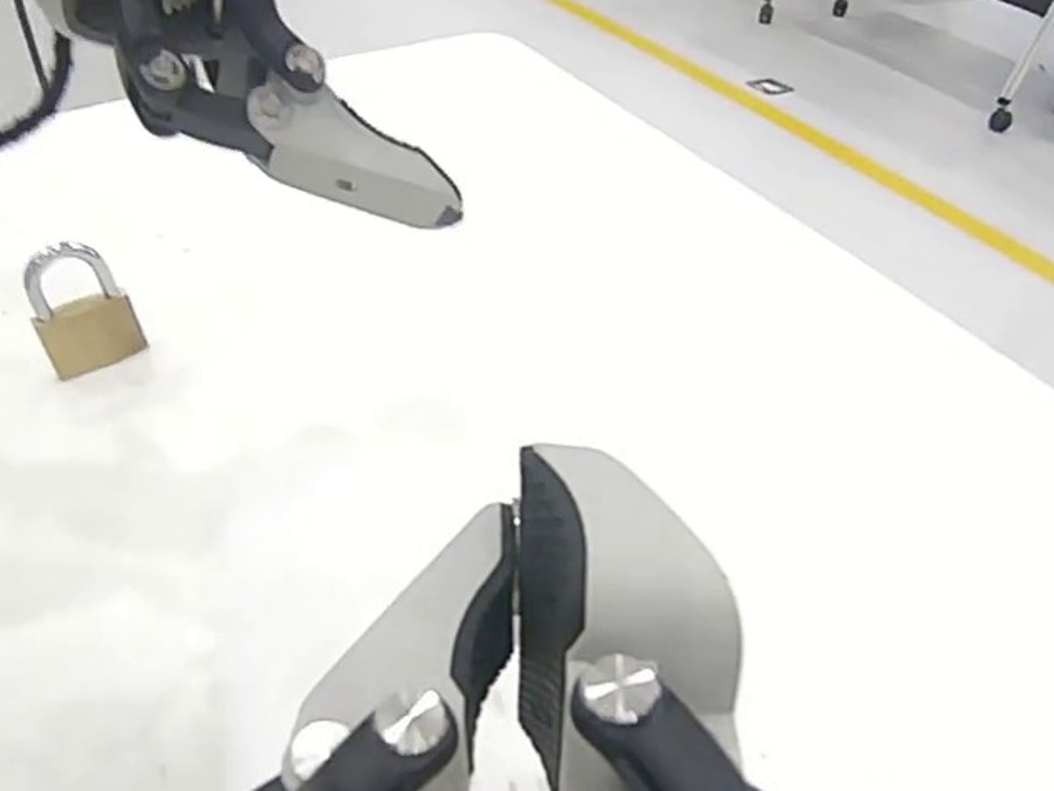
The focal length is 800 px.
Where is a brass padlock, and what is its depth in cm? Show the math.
Position in the image: (94, 331)
Endpoints: (33, 325), (120, 289)
Size in the image = √((120 − 33)² + (325 − 289)²) = 94 px
True size ≈ 4.3 cm
Distance from the camera = focal length × true size ÷ size in the image = 800 × 4.3 ÷ 94 = 36.6 cm
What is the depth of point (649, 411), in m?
0.372
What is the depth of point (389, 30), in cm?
284.7
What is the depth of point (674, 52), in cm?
278.8
